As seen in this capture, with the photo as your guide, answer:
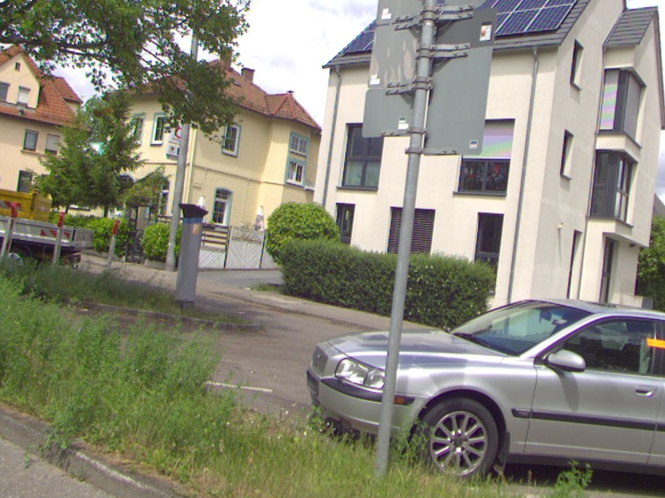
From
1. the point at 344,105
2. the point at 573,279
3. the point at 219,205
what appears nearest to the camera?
the point at 573,279

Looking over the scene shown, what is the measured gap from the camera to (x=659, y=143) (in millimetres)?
24167

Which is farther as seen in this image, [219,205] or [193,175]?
[219,205]

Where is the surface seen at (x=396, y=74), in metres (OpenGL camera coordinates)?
(0.42, 1.09, -4.09)

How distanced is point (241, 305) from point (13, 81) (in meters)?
38.8

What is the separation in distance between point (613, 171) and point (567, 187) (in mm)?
2719

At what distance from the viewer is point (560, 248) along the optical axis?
19.3 meters

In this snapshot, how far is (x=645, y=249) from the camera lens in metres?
27.2

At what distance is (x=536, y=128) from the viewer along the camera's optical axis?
18.2 metres

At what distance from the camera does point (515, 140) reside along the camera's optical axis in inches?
733

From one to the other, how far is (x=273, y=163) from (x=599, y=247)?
16.3m

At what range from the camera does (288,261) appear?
1955cm

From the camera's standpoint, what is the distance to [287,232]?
20167 mm

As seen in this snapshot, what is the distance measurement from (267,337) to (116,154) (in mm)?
18925

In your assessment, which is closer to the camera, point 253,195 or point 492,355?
point 492,355

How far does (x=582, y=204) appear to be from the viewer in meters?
20.7

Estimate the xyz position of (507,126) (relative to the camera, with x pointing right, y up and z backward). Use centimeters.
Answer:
(531, 358, -1894)

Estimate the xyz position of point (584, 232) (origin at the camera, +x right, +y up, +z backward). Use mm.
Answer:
(8486, 520, -21000)

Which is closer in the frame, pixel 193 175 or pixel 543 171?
pixel 543 171

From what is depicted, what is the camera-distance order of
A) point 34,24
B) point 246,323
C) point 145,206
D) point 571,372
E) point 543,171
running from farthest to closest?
point 145,206 → point 543,171 → point 246,323 → point 34,24 → point 571,372

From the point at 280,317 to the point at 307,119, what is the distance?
18.8m

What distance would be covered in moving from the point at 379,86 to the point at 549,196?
15.4 meters

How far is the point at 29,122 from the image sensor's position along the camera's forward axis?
47.2 meters
